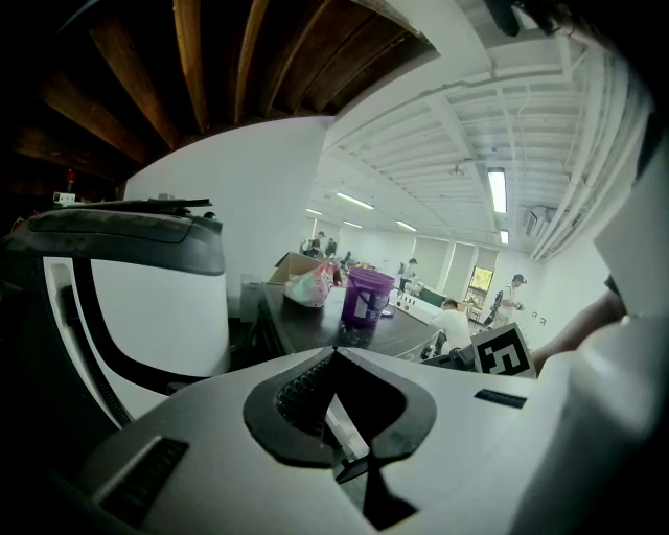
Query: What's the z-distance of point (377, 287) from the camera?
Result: 46.8 cm from the camera.
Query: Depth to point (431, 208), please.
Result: It's 357.6 cm away.
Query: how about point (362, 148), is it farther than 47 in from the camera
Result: yes
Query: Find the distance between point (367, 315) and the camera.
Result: Point (367, 315) sits about 48.9 cm away.
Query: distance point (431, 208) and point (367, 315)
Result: Best guess: 430.5 cm.
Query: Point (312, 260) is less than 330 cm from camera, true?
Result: yes
